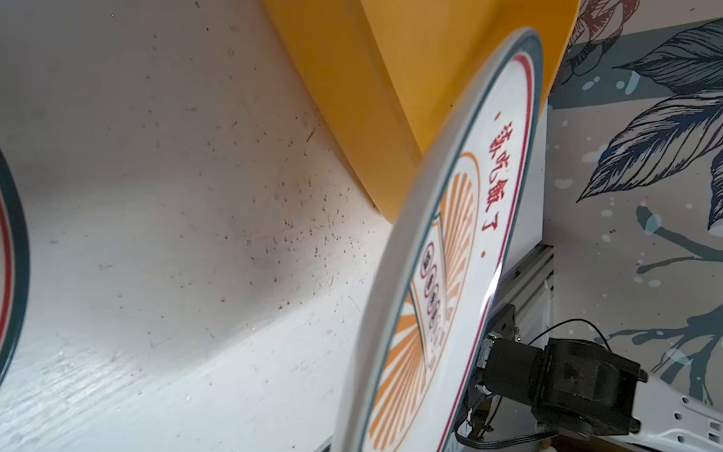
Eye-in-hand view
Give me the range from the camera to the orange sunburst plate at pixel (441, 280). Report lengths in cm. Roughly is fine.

14 centimetres

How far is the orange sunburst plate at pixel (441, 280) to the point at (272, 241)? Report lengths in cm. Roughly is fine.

12 centimetres

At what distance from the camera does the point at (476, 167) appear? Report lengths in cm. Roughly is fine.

14 centimetres

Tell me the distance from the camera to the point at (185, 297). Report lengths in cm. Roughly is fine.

19 centimetres

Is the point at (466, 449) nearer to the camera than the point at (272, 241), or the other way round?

the point at (272, 241)

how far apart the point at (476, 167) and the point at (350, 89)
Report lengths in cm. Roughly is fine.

10 centimetres

